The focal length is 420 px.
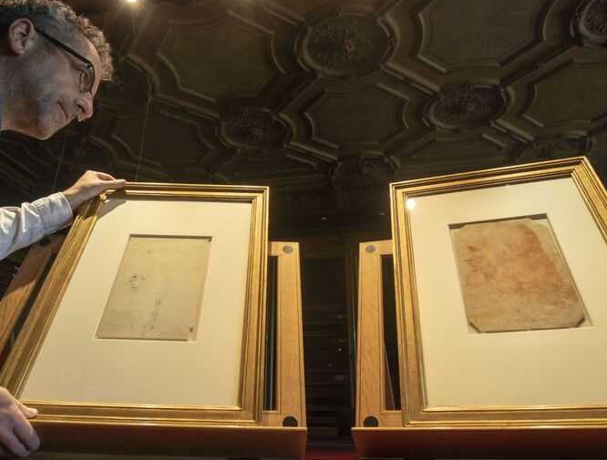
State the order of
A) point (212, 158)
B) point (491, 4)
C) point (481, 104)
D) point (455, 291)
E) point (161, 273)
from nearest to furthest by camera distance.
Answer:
point (455, 291)
point (161, 273)
point (491, 4)
point (481, 104)
point (212, 158)

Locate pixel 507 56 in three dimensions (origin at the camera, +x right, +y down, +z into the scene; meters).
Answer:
(2.32, -1.97, 4.44)

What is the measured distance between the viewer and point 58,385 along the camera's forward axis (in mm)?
1056

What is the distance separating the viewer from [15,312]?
1.22 meters

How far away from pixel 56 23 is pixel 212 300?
1115 millimetres

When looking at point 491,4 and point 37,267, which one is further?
point 491,4

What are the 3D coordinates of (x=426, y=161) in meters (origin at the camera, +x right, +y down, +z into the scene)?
(1.90, -1.06, 6.22)

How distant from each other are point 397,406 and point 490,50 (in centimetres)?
412

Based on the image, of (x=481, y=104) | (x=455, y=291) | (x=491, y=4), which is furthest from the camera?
(x=481, y=104)

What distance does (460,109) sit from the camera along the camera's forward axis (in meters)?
5.19

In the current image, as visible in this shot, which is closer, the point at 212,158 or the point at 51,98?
the point at 51,98

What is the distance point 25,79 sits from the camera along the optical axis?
55.1 inches

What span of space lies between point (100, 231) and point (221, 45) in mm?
3685

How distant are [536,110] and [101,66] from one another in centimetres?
533

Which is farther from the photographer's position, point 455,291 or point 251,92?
point 251,92

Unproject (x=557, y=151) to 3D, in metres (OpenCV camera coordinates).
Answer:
(3.72, -1.15, 5.76)

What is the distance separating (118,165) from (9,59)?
5120 millimetres

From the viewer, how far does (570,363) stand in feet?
2.87

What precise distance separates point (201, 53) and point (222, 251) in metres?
3.93

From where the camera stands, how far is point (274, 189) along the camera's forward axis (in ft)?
22.1

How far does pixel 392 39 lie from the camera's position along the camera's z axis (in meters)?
4.25

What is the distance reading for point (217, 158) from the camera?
6143 millimetres

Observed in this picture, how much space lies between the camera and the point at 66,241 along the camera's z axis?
133cm
